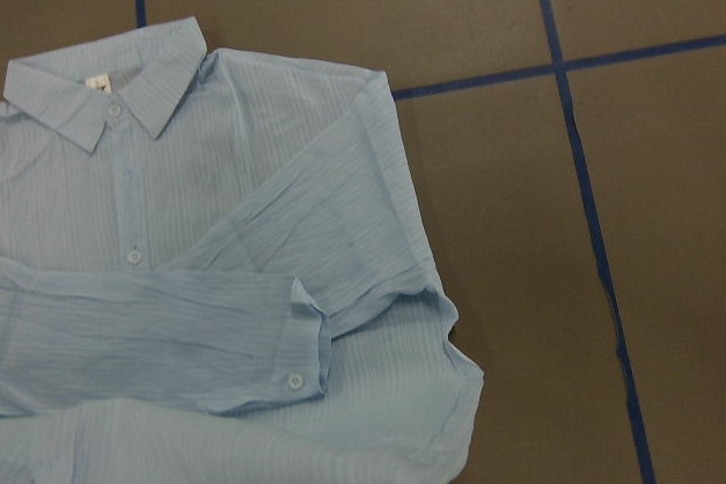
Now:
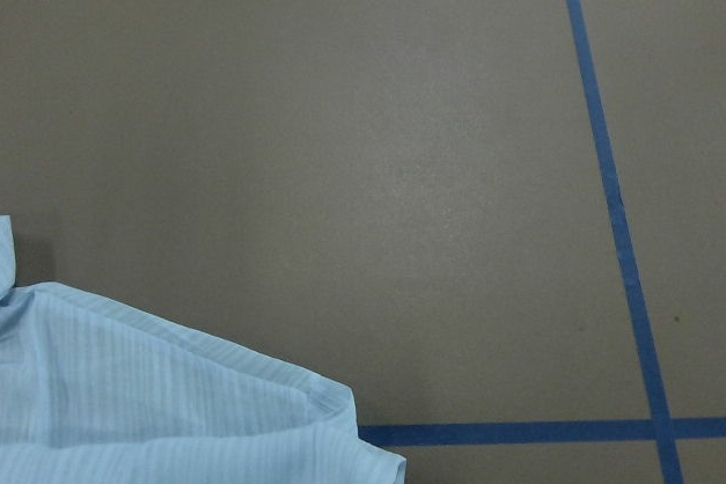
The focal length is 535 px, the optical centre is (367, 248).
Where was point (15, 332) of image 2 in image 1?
[214, 74]
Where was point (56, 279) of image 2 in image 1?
[225, 45]
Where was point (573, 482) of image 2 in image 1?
[507, 99]
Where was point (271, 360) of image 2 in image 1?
[342, 66]
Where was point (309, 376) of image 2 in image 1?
[363, 71]
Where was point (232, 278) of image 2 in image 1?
[315, 30]
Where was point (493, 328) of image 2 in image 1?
[461, 31]
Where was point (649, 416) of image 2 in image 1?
[551, 61]
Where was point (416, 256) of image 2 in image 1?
[414, 0]
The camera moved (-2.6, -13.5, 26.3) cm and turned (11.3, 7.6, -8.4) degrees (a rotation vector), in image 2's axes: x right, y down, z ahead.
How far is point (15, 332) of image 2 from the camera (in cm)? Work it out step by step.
In image 1: (214, 74)
Lens distortion: small
Corrected for the turn = (214, 74) rotated by (-11.3, -7.6, 8.4) degrees = (163, 155)
Shift in y = 155 - 332 = -177 px
Pixels from centre = 155 - 248 = -93 px
Depth = (focal length * move down - pixels from centre * move ahead) / shift = (535 * (-13.5) - (-93) * 26.3) / (-177) = (-7222.5 - (-2445.9)) / (-177) = -4776.6 / (-177) = 27.0 cm
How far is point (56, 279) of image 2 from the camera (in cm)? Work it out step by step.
In image 1: (225, 45)
Lens distortion: small
Corrected for the turn = (225, 45) rotated by (-11.3, -7.6, 8.4) degrees = (180, 130)
Shift in y = 130 - 279 = -149 px
Pixels from centre = 130 - 248 = -118 px
Depth = (focal length * move down - pixels from centre * move ahead) / shift = (535 * (-13.5) - (-118) * 26.3) / (-149) = (-7222.5 - (-3103.4)) / (-149) = -4119.1 / (-149) = 27.6 cm
